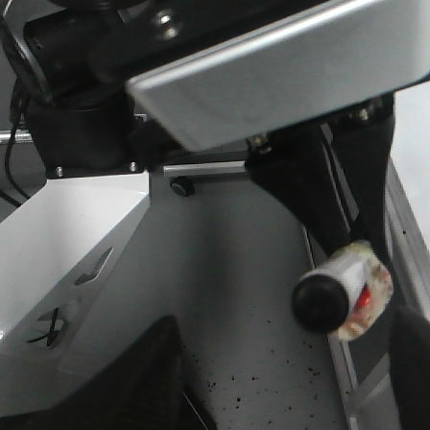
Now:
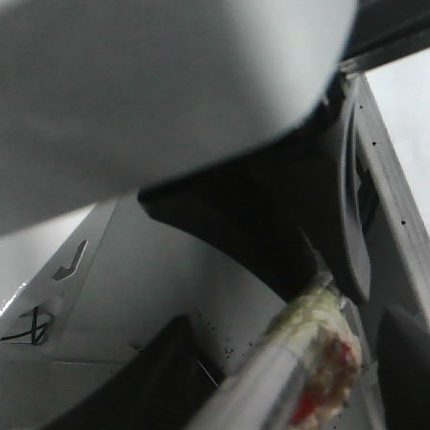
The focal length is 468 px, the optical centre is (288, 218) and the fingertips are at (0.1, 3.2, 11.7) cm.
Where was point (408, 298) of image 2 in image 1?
[408, 294]
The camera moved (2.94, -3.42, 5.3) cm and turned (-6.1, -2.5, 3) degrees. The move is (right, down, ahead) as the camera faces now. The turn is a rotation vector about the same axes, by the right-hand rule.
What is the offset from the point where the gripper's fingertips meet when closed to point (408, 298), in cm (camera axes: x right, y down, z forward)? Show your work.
Match in image 1: (408, 294)
Lens distortion: small
Without the rotation = (408, 294) rotated by (6.1, 2.5, -3) degrees = (431, 237)
Shift in y = 237 - 298 = -61 px
Pixels from centre = 237 - 218 = 19 px
Depth = (focal length · move down - pixels from centre · move ahead) / shift = (468 · (-3.42) - 19 · 5.3) / (-61) = (-1600.56 - 100.7) / (-61) = -1701.26 / (-61) = 27.9 cm
Right of the camera = (x - centre x) · depth / focal length = (408 - 288) · 27.9 / 468 = 7.2 cm
Down from the camera = (y - centre y) · depth / focal length = (298 - 218) · 27.9 / 468 = 4.8 cm
Offset = (right, down, depth) - fingertips = (7.2, 4.8, 27.9) - (0.1, 3.2, 11.7) = (7.1, 1.6, 16.2) cm
Is that point where the fingertips would close? no
